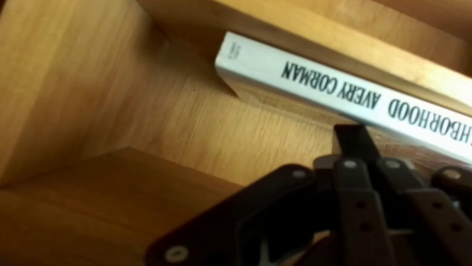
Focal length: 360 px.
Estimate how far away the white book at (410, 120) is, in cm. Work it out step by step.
Real size ≈ 1.8 cm
Edge pixels: (403, 141), (418, 98)
Apparent size = √((418 - 403)² + (141 - 98)²) = 46 px
Distance from the camera = focal length · real size / apparent size = 360 · 1.8 / 46 = 14.1 cm
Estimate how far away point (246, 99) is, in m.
0.227
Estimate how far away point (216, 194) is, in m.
0.202
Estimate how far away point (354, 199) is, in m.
0.099
